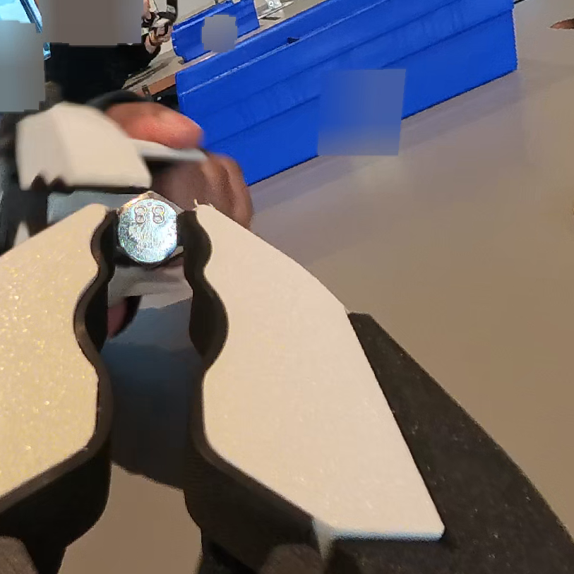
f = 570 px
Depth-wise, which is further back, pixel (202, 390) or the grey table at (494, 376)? grey table at (494, 376)
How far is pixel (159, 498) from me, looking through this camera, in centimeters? 23.5
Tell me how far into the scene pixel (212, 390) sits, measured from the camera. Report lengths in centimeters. 8.1
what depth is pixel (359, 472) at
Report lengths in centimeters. 7.6
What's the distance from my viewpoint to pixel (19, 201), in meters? 0.216
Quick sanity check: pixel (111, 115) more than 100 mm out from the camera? yes
